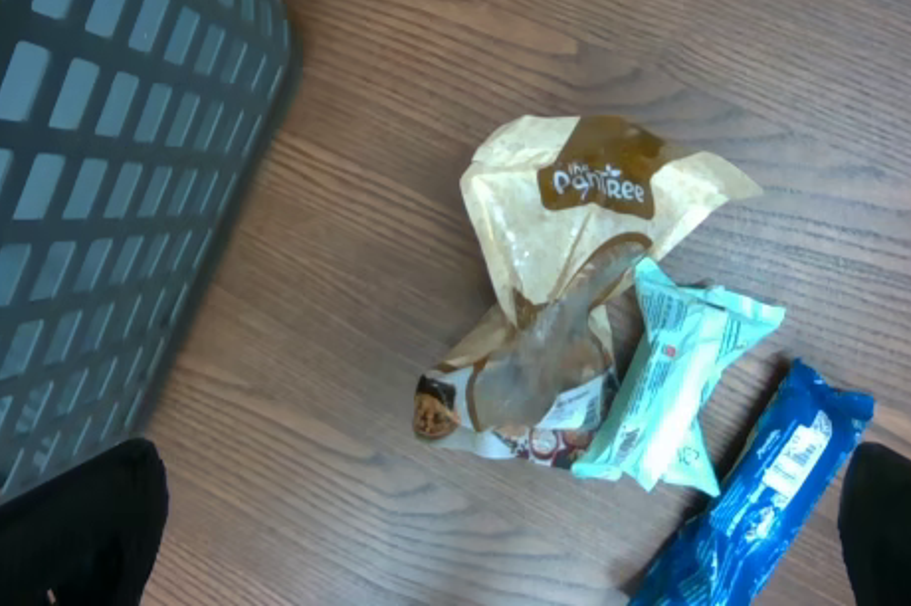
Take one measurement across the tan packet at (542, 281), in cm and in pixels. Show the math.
Physical size ≈ 18.7 cm
Opposite edges: (434, 442), (645, 130)
Size in pixels = sqrt((645 - 434)^2 + (442 - 130)^2) = 377 px
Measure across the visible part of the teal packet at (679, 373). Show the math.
Physical size ≈ 11.1 cm
Opposite edges: (640, 482), (710, 288)
Size in pixels = sqrt((710 - 640)^2 + (482 - 288)^2) = 206 px
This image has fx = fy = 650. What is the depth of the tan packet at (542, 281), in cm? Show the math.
Distance from the camera = focal length * physical size / size in pixels = 650 * 18.7 / 377 = 32.2 cm
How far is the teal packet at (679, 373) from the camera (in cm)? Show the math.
Distance from the camera = focal length * physical size / size in pixels = 650 * 11.1 / 206 = 35.0 cm
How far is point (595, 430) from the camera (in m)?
0.35
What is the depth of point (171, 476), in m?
0.43
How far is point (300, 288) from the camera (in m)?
0.41
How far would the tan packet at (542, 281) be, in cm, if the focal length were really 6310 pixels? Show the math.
Distance from the camera = focal length * physical size / size in pixels = 6310 * 18.7 / 377 = 313.0 cm
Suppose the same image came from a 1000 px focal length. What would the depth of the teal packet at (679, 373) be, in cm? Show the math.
Distance from the camera = focal length * physical size / size in pixels = 1000 * 11.1 / 206 = 53.9 cm
